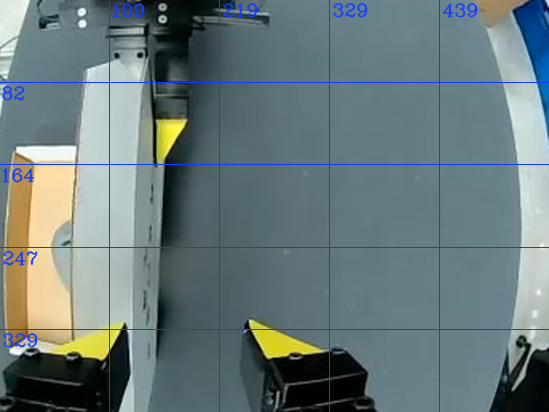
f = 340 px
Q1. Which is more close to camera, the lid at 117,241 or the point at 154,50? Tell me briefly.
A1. The lid at 117,241 is nearer the lens.

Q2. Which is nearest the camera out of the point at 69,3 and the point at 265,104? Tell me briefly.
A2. The point at 69,3 is the nearer one.

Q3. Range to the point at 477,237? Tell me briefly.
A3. About 0.387 m from the camera.

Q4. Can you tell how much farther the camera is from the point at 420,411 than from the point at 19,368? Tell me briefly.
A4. About 0.288 m further away.

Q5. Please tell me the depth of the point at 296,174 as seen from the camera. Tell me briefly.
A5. 0.333 m or so.

